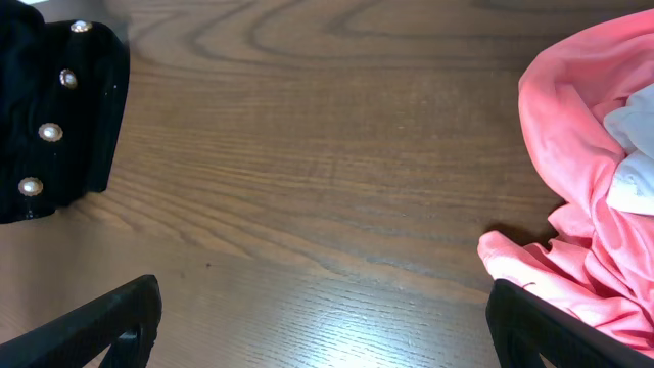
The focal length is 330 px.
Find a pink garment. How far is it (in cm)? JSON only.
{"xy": [591, 276], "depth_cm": 21.1}
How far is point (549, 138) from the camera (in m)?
0.23
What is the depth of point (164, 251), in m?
0.39
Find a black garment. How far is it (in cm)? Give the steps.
Pixel: (44, 49)
Edge pixels: (64, 21), (64, 205)
Span in the image = 205 - 21 = 184 px
Actual span ≈ 24.3 cm
Distance = focal length × actual span / span in the image = 330 × 24.3 / 184 = 43.6 cm
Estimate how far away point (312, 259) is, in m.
0.31
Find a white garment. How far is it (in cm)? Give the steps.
Pixel: (629, 121)
Edge pixels: (628, 98), (628, 212)
Span in the image = 212 - 98 = 114 px
Actual span ≈ 7.2 cm
Distance = focal length × actual span / span in the image = 330 × 7.2 / 114 = 20.8 cm
